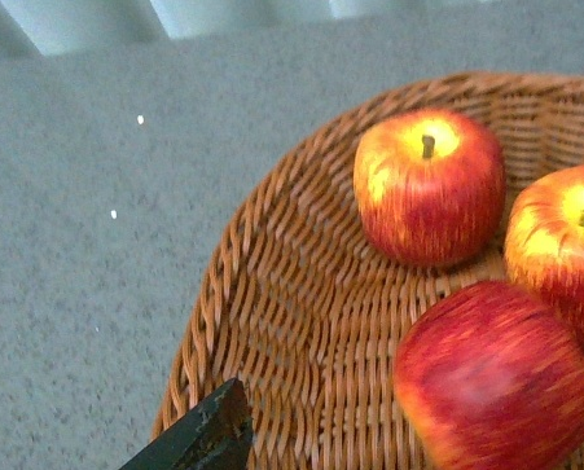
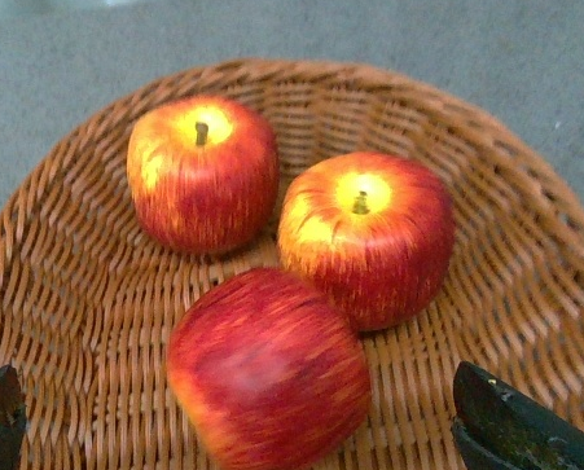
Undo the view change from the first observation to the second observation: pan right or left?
left
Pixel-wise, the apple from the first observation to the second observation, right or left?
left
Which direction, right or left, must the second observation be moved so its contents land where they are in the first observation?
right
